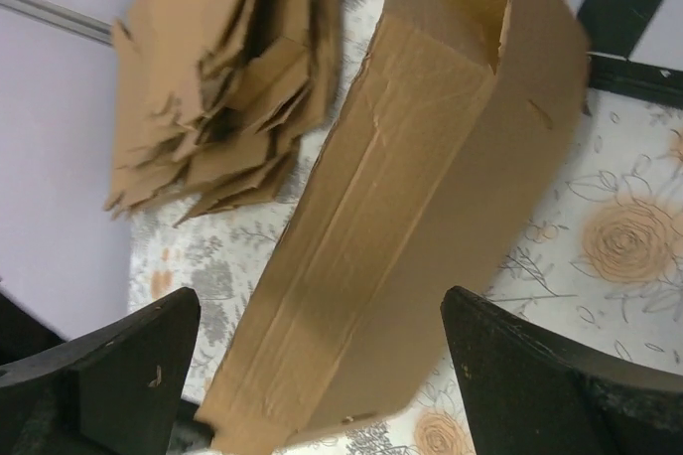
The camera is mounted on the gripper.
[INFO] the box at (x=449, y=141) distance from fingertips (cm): 7
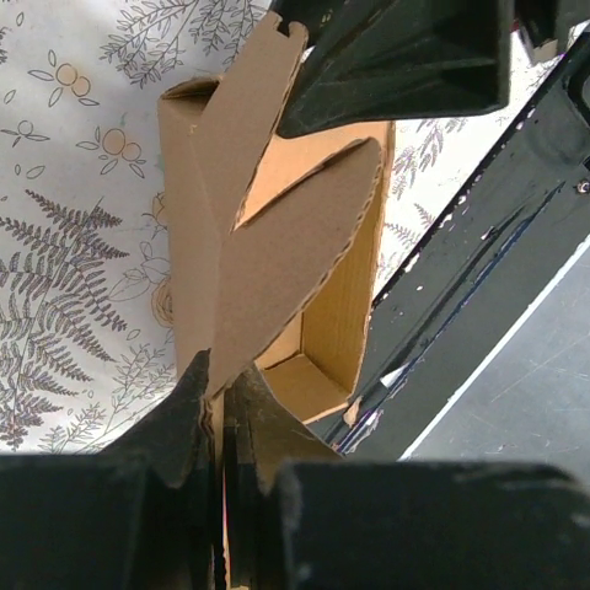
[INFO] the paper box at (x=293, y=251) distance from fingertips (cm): 6
